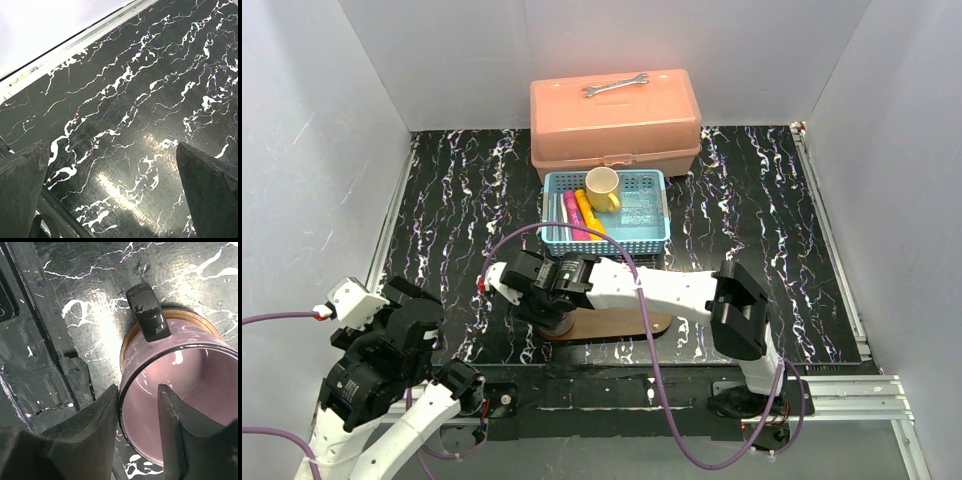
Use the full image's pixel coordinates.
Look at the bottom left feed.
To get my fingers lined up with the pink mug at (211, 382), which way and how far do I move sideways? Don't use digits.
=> right three inches
